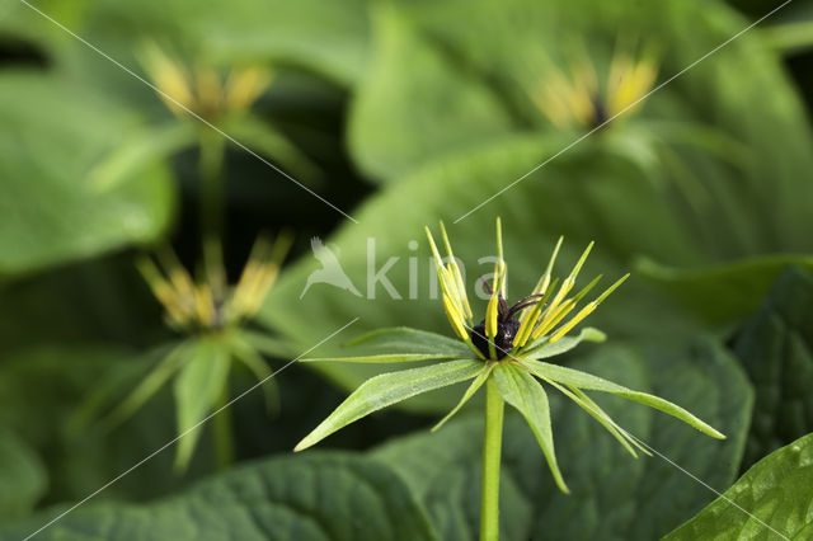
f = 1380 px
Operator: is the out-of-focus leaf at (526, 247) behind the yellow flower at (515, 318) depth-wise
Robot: Yes
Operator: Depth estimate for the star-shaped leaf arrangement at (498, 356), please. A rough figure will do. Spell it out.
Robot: Nineteen centimetres
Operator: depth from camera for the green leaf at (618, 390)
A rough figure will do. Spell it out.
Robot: Eighteen centimetres
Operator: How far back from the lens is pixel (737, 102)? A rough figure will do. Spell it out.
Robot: Thirty-five centimetres
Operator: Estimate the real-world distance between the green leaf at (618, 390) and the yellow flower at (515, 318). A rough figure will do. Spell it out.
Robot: Three centimetres
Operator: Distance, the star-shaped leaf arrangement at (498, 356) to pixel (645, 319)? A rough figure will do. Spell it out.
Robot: Twelve centimetres
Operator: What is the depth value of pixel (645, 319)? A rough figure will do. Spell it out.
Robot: Thirty centimetres
